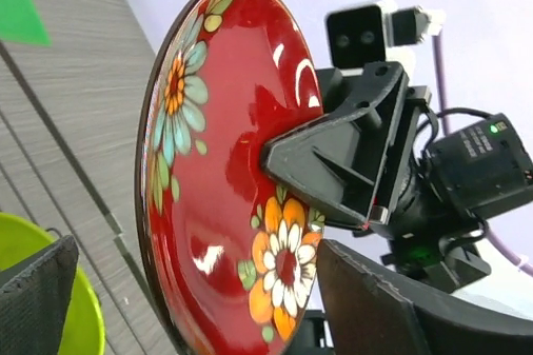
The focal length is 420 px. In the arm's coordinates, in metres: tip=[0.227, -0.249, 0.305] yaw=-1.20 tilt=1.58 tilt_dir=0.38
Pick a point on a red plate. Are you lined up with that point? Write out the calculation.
Red plate: pixel (228, 241)
Going straight down, the gripper lands at: (200, 244)
Gap right in the picture ≈ 0.012 m
Gap up in the picture ≈ 0.006 m
Picture right, in the arm's axes = (cos(yaw), sin(yaw)) = (cos(-1.20), sin(-1.20)) = (0.362, -0.932)
Picture up, in the arm's axes = (-sin(yaw), cos(yaw)) = (0.932, 0.362)
Move = gap right × picture right + gap up × picture up = 0.012 × (0.362, -0.932) + 0.006 × (0.932, 0.362) = (0.010, -0.009) m
New position = tip + move = (0.227, -0.249) + (0.010, -0.009) = (0.237, -0.258) m
Length of the move = √(0.010² + (-0.009)²) = 0.013 m
Lined up (within 0.02 m)? 0.013 < 0.02, so yes
